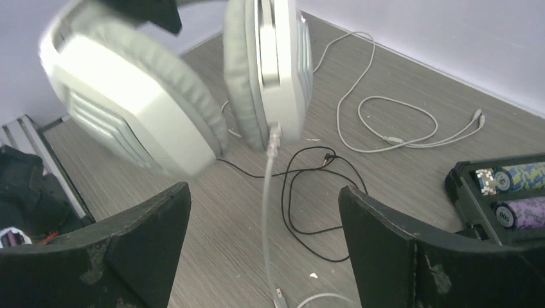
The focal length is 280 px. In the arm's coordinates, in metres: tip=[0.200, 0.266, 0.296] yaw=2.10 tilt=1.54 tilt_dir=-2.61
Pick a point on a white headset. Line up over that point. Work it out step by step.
White headset: pixel (135, 95)
Where the gripper would land: (281, 299)
Error right in the image ≈ -0.057 m
Error up in the image ≈ 0.027 m
Image right, in the arm's axes = (cos(yaw), sin(yaw)) = (cos(2.10), sin(2.10)) = (-0.505, 0.863)
Image up, in the arm's axes = (-sin(yaw), cos(yaw)) = (-0.863, -0.505)
Move = error right * image right + error up * image up = -0.057 * (-0.505, 0.863) + 0.027 * (-0.863, -0.505) = (0.005, -0.063) m
Goal = tip + move = (0.200, 0.266) + (0.005, -0.063) = (0.205, 0.203) m
Length of the move = sqrt(0.005^2 + (-0.063)^2) = 0.063 m
Lined up already (within 0.02 m)? 0.063 >= 0.02, so no
